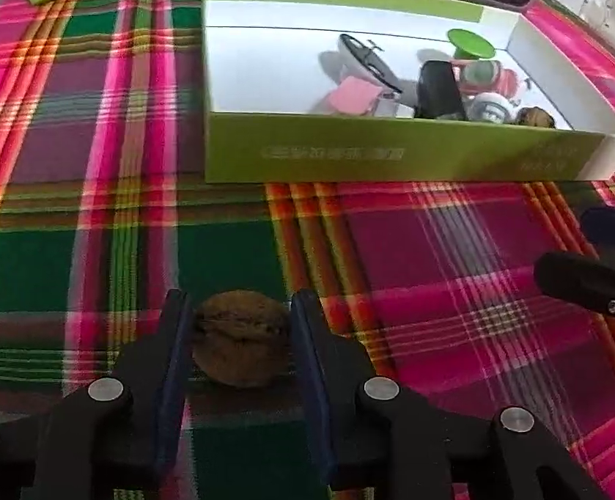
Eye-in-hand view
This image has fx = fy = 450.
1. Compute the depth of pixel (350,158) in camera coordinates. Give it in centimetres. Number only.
18.0
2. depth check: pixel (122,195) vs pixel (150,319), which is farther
pixel (122,195)
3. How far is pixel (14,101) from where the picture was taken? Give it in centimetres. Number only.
19.3
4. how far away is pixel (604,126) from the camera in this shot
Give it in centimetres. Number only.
23.0
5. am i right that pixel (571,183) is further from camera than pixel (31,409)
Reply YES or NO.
YES
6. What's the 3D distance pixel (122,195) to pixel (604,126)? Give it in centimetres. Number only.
27.4
